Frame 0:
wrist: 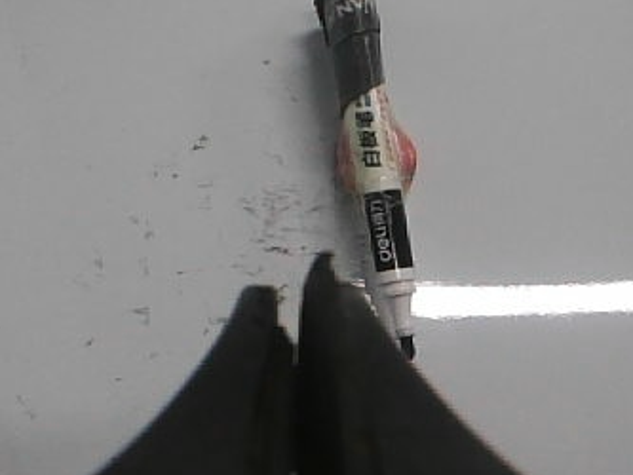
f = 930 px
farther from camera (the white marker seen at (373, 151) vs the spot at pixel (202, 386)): The white marker seen at (373, 151).
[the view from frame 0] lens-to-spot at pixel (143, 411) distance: 34.2cm.
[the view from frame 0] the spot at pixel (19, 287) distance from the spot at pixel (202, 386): 26.7cm.
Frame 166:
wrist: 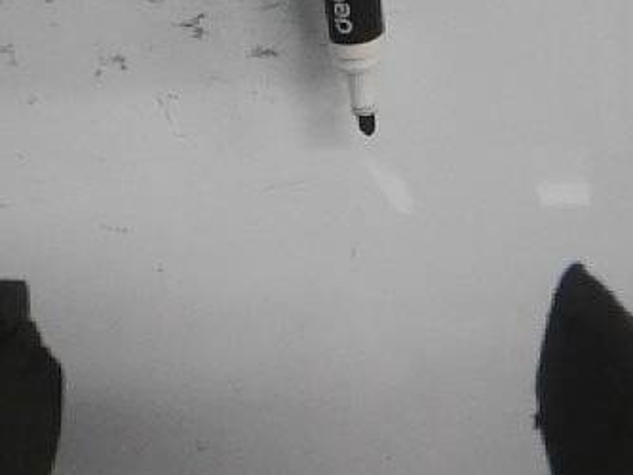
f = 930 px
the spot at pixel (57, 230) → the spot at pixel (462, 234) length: 12.3cm.
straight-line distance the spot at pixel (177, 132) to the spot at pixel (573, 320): 17.0cm.
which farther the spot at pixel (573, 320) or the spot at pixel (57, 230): The spot at pixel (57, 230).
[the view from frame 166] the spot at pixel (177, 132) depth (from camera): 26.1cm.
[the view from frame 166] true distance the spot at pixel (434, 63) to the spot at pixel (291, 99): 4.1cm.
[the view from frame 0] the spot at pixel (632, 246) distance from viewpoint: 35.6cm.
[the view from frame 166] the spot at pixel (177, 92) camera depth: 25.3cm.
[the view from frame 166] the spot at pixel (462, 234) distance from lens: 29.2cm.
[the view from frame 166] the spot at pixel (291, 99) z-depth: 25.7cm.
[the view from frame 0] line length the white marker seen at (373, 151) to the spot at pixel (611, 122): 10.0cm.
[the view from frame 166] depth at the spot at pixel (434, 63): 25.4cm.
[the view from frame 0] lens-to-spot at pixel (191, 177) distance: 35.2cm.
